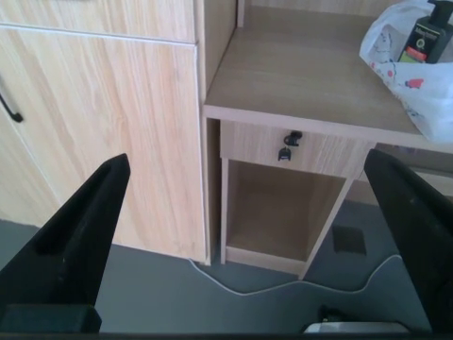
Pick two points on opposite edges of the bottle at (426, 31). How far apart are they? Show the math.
Real size ~ 6.6 cm
Opposite edges: (414, 26), (448, 42)
Size in the image = sqrt((448 - 414)**2 + (42 - 26)**2) = 38 px
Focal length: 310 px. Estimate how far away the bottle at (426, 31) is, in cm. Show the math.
Depth = focal length * real size / size in the image = 310 * 6.6 / 38 = 53.8 cm
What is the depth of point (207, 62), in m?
0.529
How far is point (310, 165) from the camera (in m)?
0.630
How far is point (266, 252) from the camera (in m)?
0.986
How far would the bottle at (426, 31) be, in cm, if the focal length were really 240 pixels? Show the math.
Depth = focal length * real size / size in the image = 240 * 6.6 / 38 = 41.7 cm
